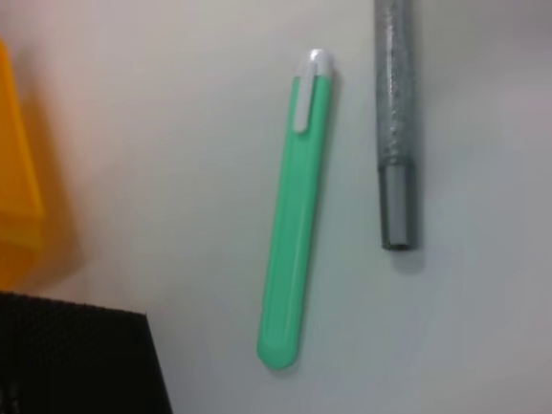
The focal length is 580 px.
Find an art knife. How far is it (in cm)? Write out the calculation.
Pixel: (292, 221)
Edge pixels: (275, 369), (316, 49)
Size in the image = sqrt((316 - 275)**2 + (369 - 49)**2) = 323 px
Actual size ~ 13.1 cm
Distance from the camera = focal length * actual size / size in the image = 580 * 13.1 / 323 = 23.5 cm
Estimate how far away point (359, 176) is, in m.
0.23
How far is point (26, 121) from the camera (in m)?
0.32
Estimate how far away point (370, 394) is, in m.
0.21
